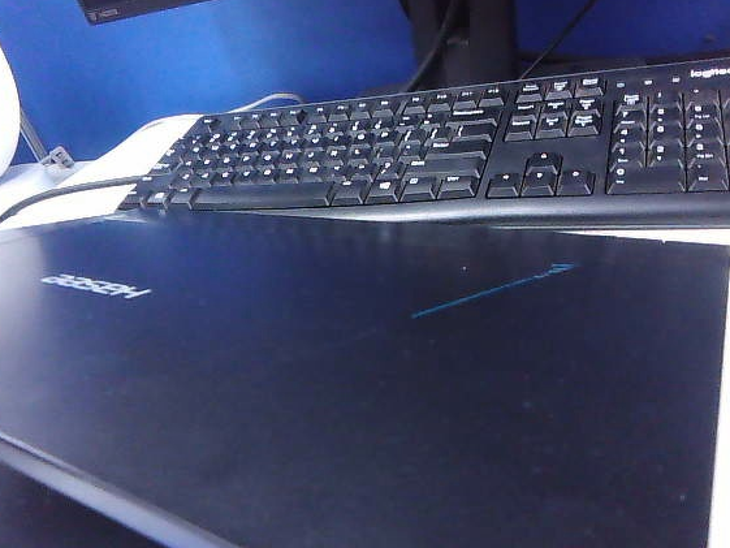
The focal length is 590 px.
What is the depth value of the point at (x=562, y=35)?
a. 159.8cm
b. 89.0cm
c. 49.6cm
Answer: c.
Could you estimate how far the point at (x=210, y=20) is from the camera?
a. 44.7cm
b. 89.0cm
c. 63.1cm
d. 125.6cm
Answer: c.
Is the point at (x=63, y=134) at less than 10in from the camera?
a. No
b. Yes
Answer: a.
